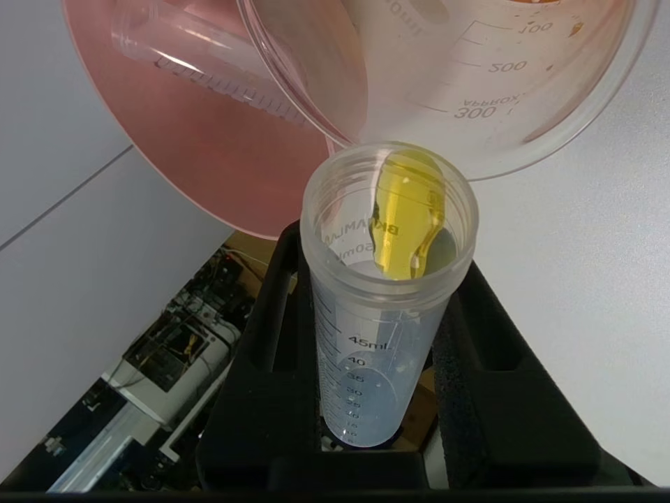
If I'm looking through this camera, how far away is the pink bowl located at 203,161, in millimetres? Around 265 mm
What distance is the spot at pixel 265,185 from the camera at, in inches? Around 10.3 in
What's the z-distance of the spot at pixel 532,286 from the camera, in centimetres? Around 27.7 cm
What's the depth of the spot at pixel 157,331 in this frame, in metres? Around 2.556 m
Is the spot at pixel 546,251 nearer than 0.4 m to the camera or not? Yes
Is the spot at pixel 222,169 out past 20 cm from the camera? Yes
